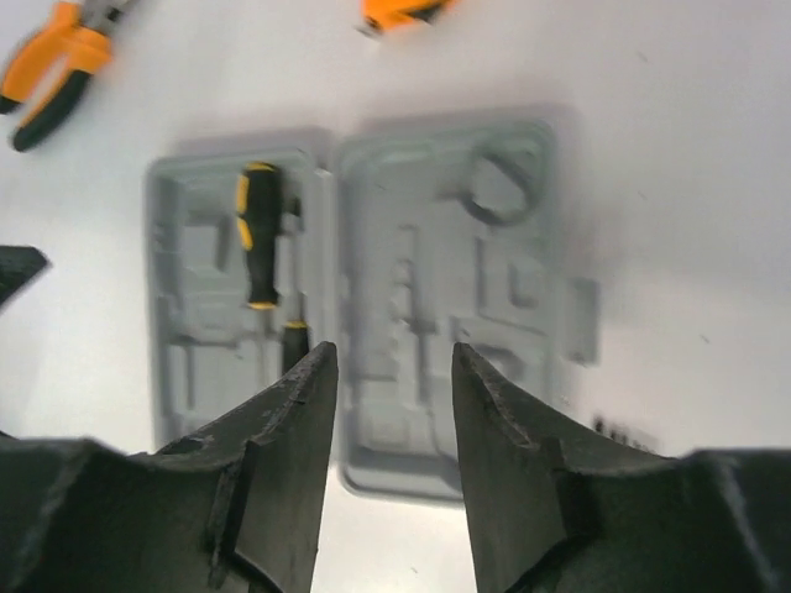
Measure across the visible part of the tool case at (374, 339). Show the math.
True size: about 20.2 cm
Opposite edges: (364, 133), (383, 492)
Apparent size = sqrt((383 - 364)^2 + (492 - 133)^2) = 360 px
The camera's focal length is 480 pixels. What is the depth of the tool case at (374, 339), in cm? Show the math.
Distance from the camera = focal length * true size / apparent size = 480 * 20.2 / 360 = 26.9 cm
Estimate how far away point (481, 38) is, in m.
0.266
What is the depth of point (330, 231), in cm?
27.4
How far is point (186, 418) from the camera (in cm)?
31.5
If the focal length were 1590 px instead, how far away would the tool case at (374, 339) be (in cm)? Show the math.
Distance from the camera = focal length * true size / apparent size = 1590 * 20.2 / 360 = 89.2 cm
